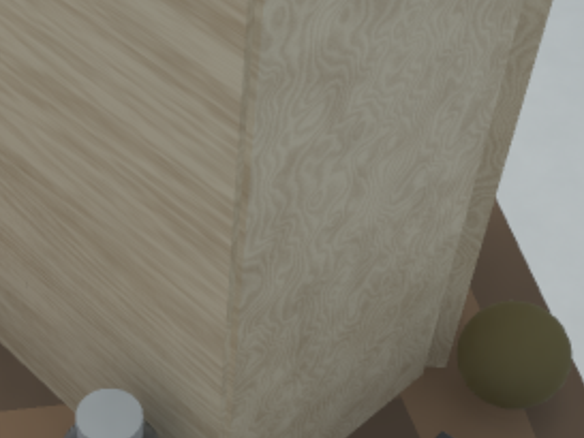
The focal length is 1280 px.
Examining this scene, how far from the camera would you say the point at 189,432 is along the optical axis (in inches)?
22.99

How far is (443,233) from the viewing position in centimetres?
61.7

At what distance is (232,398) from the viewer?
21.39 inches

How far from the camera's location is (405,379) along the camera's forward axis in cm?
69.9

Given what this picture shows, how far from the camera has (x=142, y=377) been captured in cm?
59.0

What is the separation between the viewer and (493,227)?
79.5 cm

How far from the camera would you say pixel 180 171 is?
471 mm

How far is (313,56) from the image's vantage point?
434 millimetres
